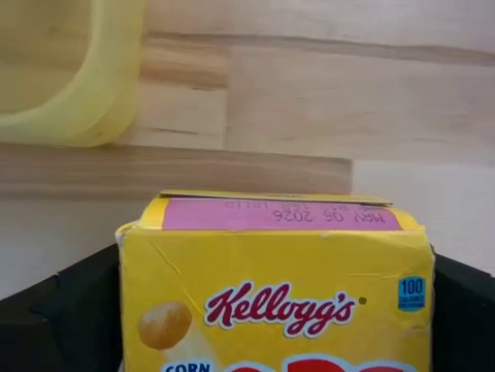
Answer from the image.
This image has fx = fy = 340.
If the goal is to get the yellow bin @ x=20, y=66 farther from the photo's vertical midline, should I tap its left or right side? right
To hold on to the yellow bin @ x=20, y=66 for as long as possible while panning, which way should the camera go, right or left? left
